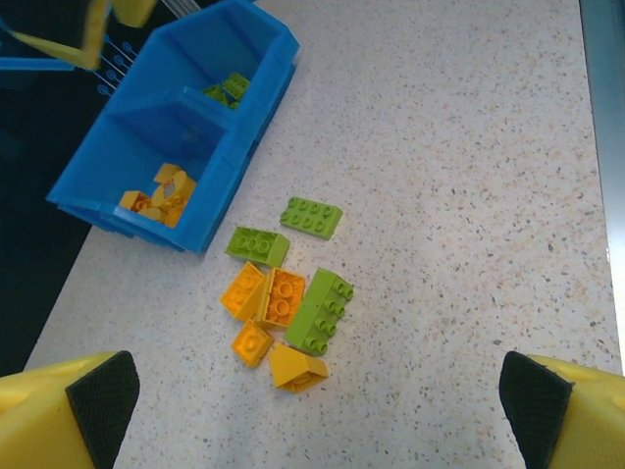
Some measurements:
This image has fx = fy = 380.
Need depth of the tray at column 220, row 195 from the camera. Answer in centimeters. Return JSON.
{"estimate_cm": 43.4}
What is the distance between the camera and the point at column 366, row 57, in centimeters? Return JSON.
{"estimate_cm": 45.4}
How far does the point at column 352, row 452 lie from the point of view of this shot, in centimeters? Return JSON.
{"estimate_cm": 26.3}
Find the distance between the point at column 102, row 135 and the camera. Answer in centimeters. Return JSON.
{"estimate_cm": 53.5}
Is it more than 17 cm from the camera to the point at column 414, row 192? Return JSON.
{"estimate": true}
